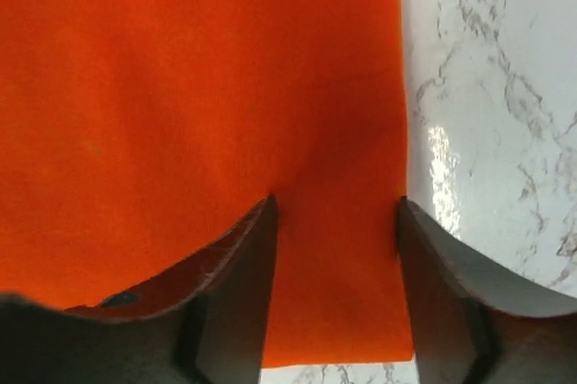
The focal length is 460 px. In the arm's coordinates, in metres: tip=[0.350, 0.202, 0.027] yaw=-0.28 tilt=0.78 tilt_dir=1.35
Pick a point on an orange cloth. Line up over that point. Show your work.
Orange cloth: at (185, 26)
Going straight down, the gripper lands at: (337, 211)
Offset right in the image ≈ -0.046 m
Offset up in the image ≈ 0.060 m
Image right, in the arm's axes = (cos(yaw), sin(yaw)) = (cos(-0.28), sin(-0.28)) = (0.961, -0.276)
Image up, in the arm's axes = (-sin(yaw), cos(yaw)) = (0.276, 0.961)
Move = offset right × image right + offset up × image up = -0.046 × (0.961, -0.276) + 0.060 × (0.276, 0.961) = (-0.028, 0.070) m
Goal = tip + move = (0.350, 0.202) + (-0.028, 0.070) = (0.322, 0.272) m
Distance to move = √((-0.028)² + 0.070²) = 0.075 m
Lined up to begin with (within 0.02 m)? 0.075 ≥ 0.02, so no
